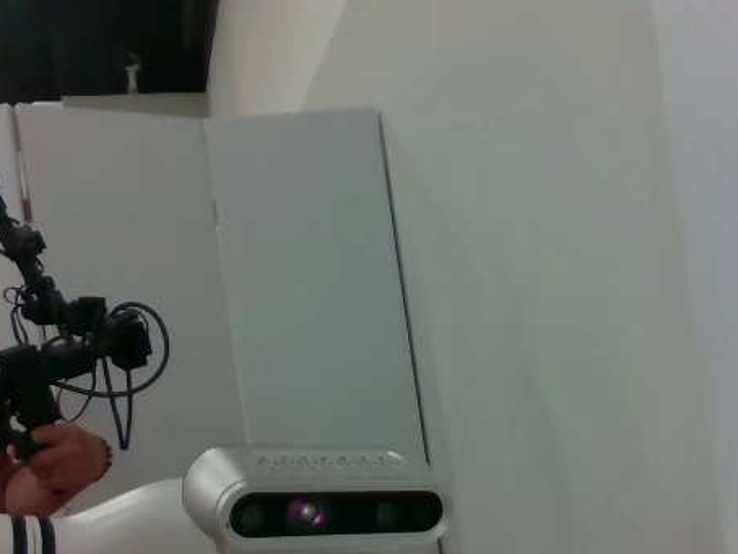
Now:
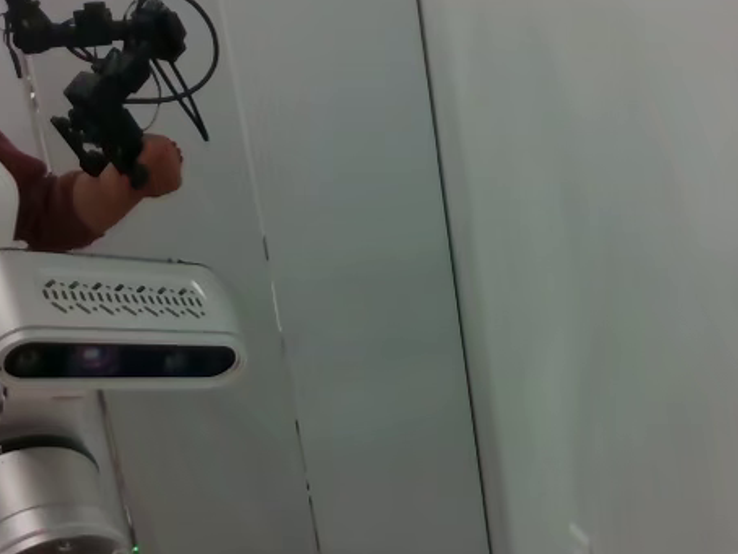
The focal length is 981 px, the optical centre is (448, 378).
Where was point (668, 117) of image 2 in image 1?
[622, 397]
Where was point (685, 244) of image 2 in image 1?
[644, 508]
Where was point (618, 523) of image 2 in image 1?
out of view
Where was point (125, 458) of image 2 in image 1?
out of view
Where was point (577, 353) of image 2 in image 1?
out of view
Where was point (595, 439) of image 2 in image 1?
out of view
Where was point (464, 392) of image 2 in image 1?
out of view
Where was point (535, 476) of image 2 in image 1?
out of view
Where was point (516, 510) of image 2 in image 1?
out of view
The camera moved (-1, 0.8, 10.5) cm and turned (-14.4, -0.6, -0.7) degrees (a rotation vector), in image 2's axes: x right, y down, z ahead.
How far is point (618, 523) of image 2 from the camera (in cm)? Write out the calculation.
Same point in image 1: out of view, so can't triangulate
Depth by eye ≈ 142.7 cm
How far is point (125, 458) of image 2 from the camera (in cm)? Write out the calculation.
Same point in image 1: out of view, so can't triangulate
Depth by eye ≈ 191.2 cm
